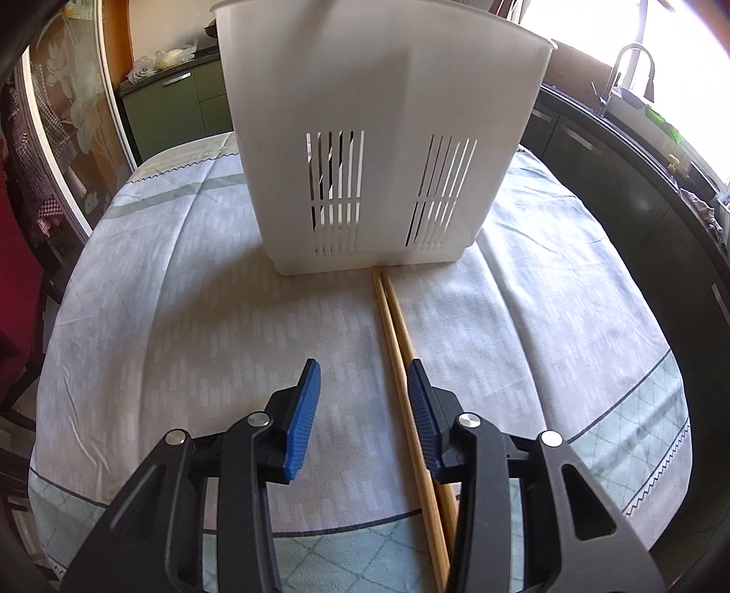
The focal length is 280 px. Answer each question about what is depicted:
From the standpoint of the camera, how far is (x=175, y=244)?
186 mm

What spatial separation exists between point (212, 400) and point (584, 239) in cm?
35.4

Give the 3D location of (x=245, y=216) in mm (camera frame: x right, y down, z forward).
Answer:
(-94, -66, 205)

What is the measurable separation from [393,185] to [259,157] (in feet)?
0.206

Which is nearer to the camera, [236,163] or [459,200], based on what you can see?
[459,200]

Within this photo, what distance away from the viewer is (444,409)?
0.281 feet

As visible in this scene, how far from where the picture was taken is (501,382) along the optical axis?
142 mm

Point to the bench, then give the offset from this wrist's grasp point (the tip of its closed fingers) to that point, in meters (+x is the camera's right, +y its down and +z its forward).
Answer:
(159,297), offset (-0.141, -0.036, 0.028)

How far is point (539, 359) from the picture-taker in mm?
149

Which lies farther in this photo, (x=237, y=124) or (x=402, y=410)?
(x=402, y=410)

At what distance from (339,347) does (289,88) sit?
0.125m

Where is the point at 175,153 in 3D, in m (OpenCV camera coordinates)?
(-0.256, -0.198, 0.282)

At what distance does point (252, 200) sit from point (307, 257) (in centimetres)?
5.0

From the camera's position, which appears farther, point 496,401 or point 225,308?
point 225,308

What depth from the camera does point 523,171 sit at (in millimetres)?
291

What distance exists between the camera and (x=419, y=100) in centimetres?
8.8

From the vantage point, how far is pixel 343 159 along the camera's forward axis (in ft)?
0.357

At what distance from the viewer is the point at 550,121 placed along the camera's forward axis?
54.7 centimetres
